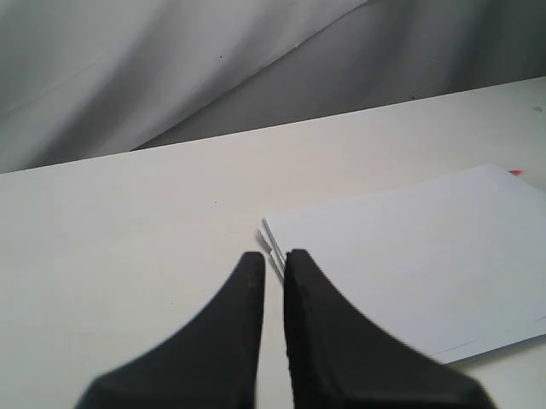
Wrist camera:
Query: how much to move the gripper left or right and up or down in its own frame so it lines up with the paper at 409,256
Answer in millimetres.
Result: right 133mm, then down 138mm
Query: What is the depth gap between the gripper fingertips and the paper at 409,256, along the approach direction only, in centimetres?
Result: 26.0cm
